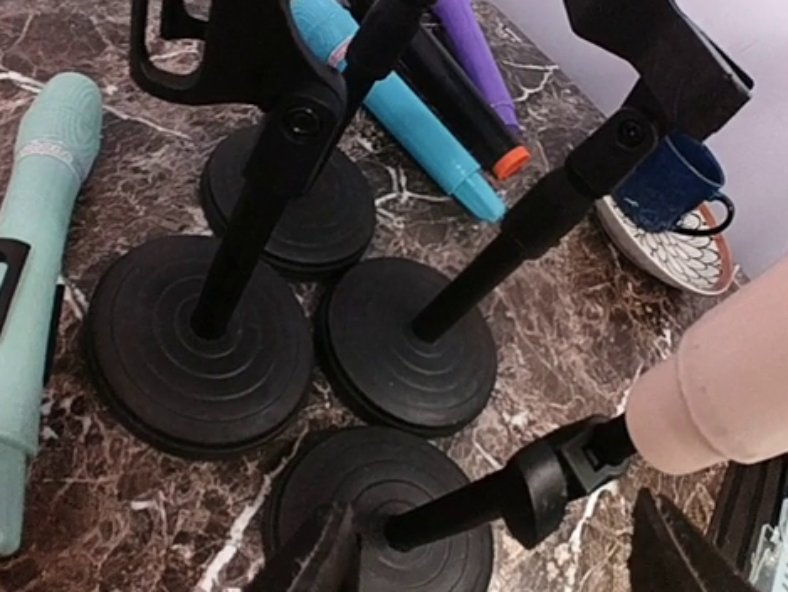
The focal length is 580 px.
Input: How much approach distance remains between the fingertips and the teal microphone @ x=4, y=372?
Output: The teal microphone @ x=4, y=372: 4.6 cm.
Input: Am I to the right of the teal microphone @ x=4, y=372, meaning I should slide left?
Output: yes
